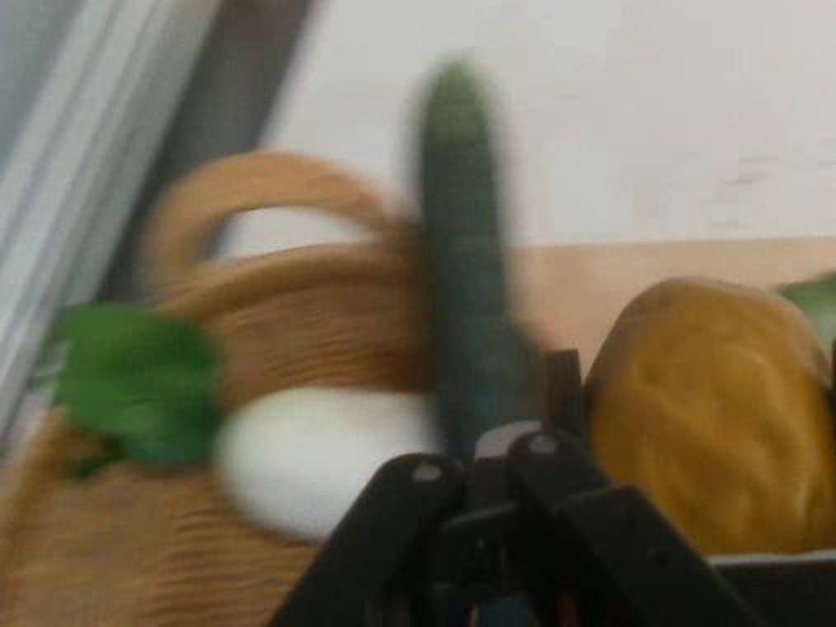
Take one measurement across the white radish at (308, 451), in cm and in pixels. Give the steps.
Real span ≈ 7.2 cm
Endpoints: (240, 507), (383, 391)
Apparent span = √((383 - 240)² + (507 - 391)²) = 184 px
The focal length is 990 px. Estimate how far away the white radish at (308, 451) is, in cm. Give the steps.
Depth = focal length · real span / apparent span = 990 · 7.2 / 184 = 38.7 cm
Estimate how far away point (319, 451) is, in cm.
38.8
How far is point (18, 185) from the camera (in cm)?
62.6
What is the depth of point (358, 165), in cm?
56.5
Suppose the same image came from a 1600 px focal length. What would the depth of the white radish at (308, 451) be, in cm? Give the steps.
Depth = focal length · real span / apparent span = 1600 · 7.2 / 184 = 62.6 cm
